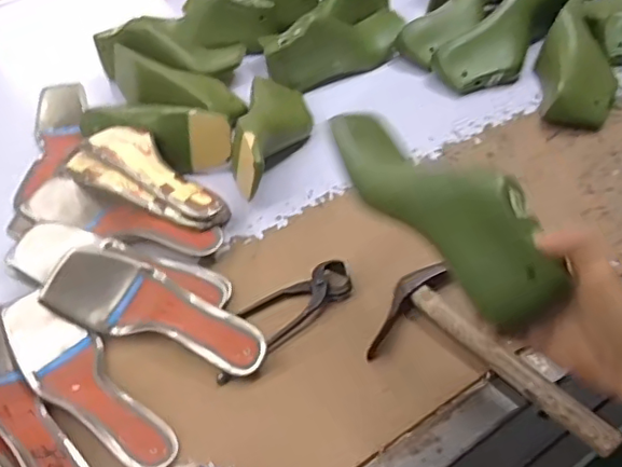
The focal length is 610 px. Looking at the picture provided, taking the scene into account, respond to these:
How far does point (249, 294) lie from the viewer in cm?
62.4

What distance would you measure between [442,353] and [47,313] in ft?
1.259

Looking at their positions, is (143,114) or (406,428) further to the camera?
(143,114)

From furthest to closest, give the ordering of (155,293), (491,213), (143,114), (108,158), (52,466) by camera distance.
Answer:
(143,114), (108,158), (155,293), (52,466), (491,213)

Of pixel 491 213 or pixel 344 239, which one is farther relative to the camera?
pixel 344 239

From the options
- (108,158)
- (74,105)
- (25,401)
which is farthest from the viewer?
(74,105)

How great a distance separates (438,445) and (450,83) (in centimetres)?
53.4

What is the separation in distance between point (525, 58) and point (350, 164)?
1.584ft

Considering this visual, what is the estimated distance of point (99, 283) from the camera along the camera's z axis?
1.995ft

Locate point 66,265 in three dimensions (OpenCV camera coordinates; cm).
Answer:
(-24.4, 3.2, 60.6)

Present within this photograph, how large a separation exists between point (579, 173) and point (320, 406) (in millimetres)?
420

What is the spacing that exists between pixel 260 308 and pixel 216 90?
354 mm

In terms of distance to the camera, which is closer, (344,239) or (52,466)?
(52,466)

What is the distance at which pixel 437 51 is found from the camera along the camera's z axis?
0.887 metres

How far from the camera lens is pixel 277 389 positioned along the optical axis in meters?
0.547

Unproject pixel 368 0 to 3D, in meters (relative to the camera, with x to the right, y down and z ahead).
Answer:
(0.089, -0.362, 0.975)

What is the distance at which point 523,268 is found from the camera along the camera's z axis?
0.433 metres

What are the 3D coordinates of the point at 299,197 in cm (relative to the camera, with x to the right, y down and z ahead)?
(-1.4, -4.2, 72.9)

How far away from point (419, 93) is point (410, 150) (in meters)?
0.129

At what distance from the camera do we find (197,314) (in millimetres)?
576

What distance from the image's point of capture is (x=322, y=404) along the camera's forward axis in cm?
53.4

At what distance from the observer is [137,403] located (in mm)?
542

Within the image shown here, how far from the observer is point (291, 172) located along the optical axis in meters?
0.759
